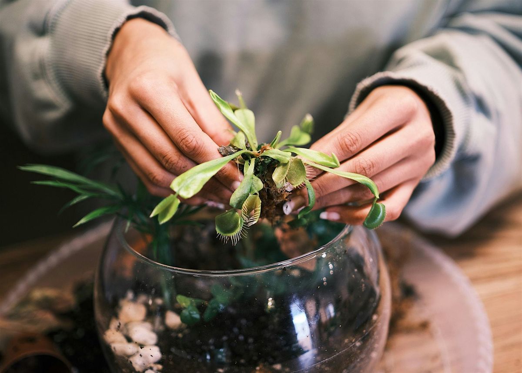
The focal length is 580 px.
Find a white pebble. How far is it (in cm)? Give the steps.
Location: (145, 357)
Edge pixels: (132, 365), (159, 349)
Size in the image = √((159 - 132)² + (365 - 349)²) = 31 px
True size ≈ 2.2 cm
Depth = focal length · true size / size in the image = 580 · 2.2 / 31 = 41.2 cm
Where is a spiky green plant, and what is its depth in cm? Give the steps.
Location: (261, 174)
Edge pixels: (173, 180), (373, 182)
Size in the image = √((373 - 173)² + (182 - 180)²) = 200 px
True size ≈ 12.7 cm
Depth = focal length · true size / size in the image = 580 · 12.7 / 200 = 36.8 cm
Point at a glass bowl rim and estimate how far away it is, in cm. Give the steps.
Location: (229, 273)
Edge pixels: (132, 254), (349, 233)
Size in the image = √((349 - 132)² + (254 - 233)²) = 218 px
True size ≈ 14.9 cm
Depth = focal length · true size / size in the image = 580 · 14.9 / 218 = 39.6 cm
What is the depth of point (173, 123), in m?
0.388
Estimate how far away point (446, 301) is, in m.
0.576
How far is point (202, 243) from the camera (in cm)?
51.3
